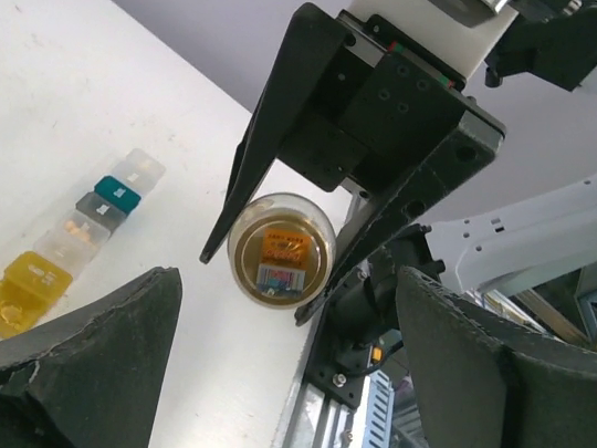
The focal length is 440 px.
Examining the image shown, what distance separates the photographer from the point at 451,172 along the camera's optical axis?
0.185 m

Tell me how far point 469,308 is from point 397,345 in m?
0.418

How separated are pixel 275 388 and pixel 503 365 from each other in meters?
0.364

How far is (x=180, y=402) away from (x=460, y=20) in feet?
1.069

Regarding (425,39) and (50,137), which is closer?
(425,39)

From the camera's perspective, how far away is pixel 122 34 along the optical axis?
59.9cm

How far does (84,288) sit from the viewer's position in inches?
13.88

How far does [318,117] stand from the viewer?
0.711 feet

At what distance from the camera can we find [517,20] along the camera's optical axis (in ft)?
0.737

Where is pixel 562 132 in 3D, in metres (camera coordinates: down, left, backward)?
(-0.134, -0.384, -0.636)

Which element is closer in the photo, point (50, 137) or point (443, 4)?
point (443, 4)

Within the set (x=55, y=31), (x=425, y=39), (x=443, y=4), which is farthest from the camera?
(x=55, y=31)

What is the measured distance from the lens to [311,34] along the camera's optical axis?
17.2cm

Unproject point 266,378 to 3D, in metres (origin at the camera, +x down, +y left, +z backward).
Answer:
(0.146, 0.030, -0.409)

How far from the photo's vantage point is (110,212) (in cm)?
38.7

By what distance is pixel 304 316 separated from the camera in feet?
0.702

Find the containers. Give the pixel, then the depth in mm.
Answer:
(75, 239), 350 mm

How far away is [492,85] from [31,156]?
1.285 feet
